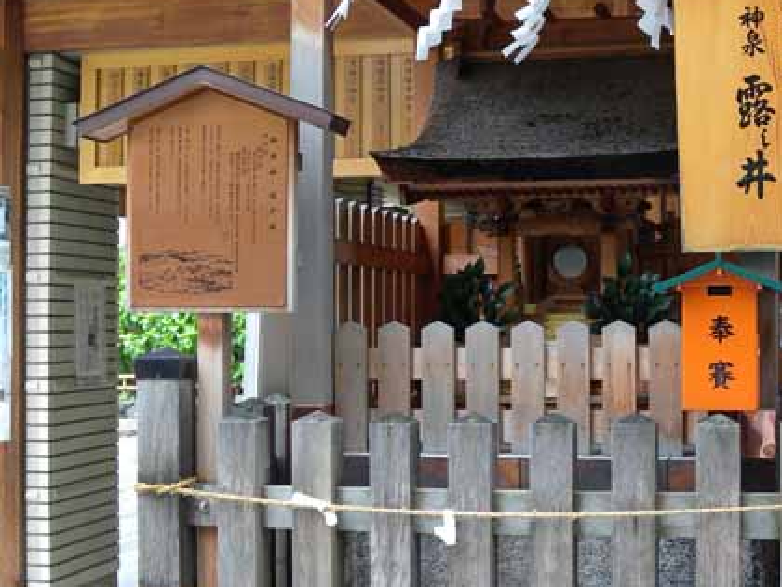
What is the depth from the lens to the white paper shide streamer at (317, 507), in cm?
401.2
